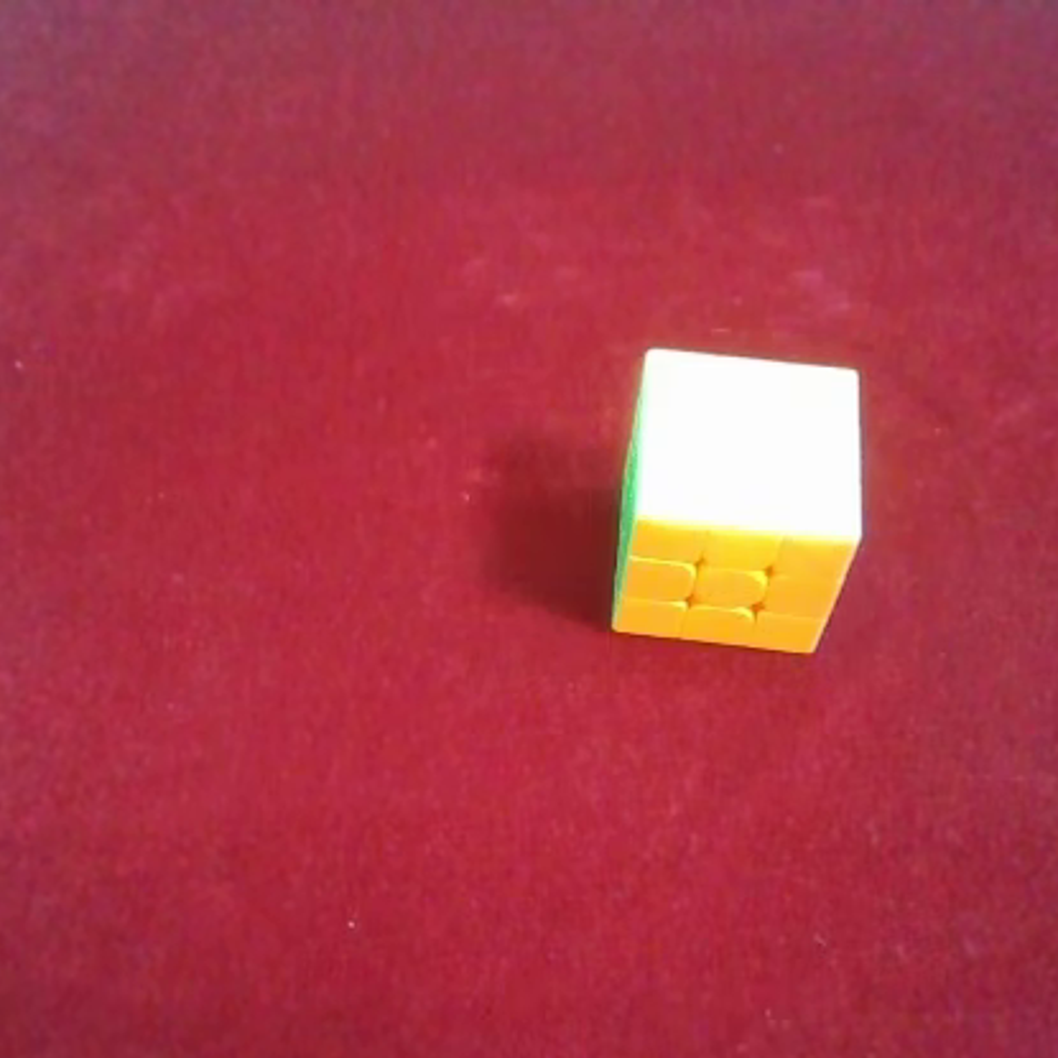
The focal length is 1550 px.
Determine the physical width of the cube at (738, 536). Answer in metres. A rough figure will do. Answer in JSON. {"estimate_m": 0.06}
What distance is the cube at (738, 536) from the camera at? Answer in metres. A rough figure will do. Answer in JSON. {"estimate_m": 0.38}
